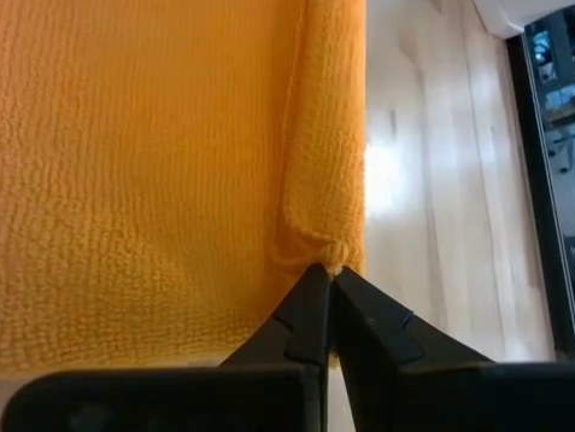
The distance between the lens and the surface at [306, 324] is 70 mm.
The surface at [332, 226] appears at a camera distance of 125 mm.
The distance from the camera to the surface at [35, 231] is 115 mm.
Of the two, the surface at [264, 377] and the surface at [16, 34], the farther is the surface at [16, 34].
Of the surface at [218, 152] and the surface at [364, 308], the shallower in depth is the surface at [364, 308].
